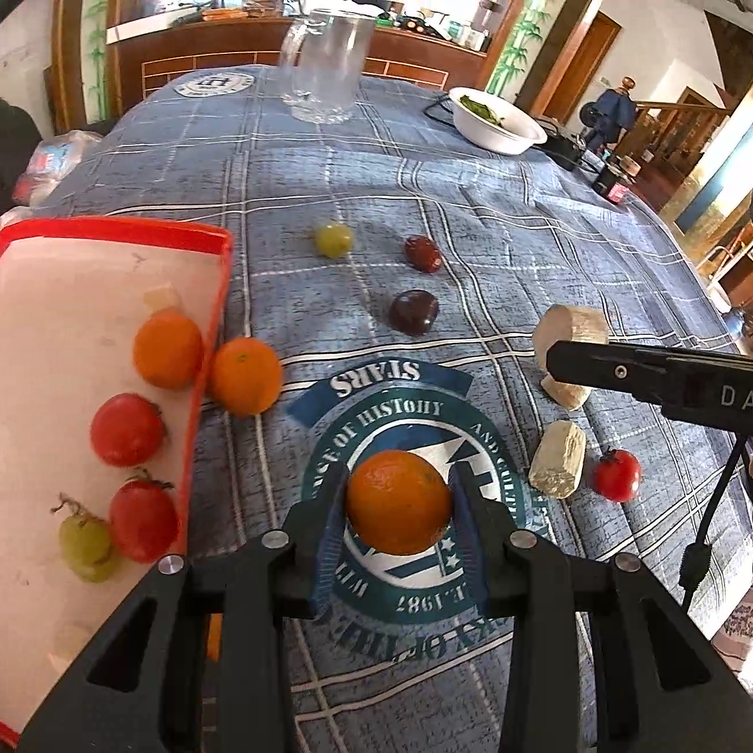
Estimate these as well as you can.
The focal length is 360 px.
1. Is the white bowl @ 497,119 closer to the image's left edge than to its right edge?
no
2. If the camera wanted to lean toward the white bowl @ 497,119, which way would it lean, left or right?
right
